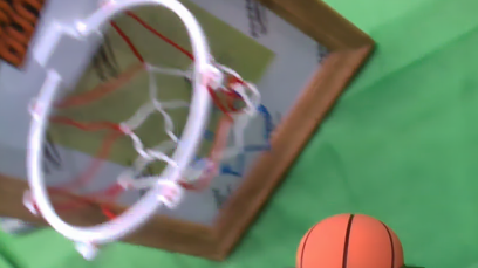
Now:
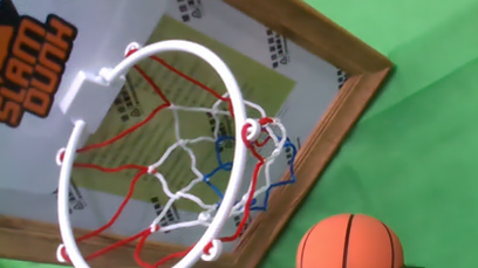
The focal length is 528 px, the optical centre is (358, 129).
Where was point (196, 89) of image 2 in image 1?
[174, 52]
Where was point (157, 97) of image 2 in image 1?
[135, 59]
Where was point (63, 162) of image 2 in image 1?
[35, 110]
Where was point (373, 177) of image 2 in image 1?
[351, 154]
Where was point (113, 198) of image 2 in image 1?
[89, 158]
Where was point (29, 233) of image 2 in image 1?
[3, 188]
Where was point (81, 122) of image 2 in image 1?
[55, 74]
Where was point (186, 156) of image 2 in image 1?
[163, 120]
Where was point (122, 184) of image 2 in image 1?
[98, 144]
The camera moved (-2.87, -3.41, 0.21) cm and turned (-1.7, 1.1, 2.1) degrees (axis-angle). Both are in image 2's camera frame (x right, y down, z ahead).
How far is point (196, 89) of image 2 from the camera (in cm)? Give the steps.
Same point in image 1: (174, 52)
Lens distortion: small
Without the rotation = (174, 52) rotated by (1.7, -1.1, -2.1) degrees = (159, 42)
Disparity in y = 42 − 89 = -47 px
Pixels from centre = 42 − 129 = -87 px
Depth = (focal length × move down − pixels from centre × move ahead) / disparity = (528 × (-3.41) − (-87) × 0.21) / (-47) = (-1800.48 − (-18.27)) / (-47) = -1782.21 / (-47) = 37.9 cm
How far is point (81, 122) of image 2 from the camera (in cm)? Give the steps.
Same point in image 1: (55, 74)
Lens distortion: small
Without the rotation = (55, 74) rotated by (1.7, -1.1, -2.1) degrees = (38, 69)
Disparity in y = 69 − 122 = -53 px
Pixels from centre = 69 − 129 = -60 px
Depth = (focal length × move down − pixels from centre × move ahead) / disparity = (528 × (-3.41) − (-60) × 0.21) / (-53) = (-1800.48 − (-12.6)) / (-53) = -1787.88 / (-53) = 33.7 cm
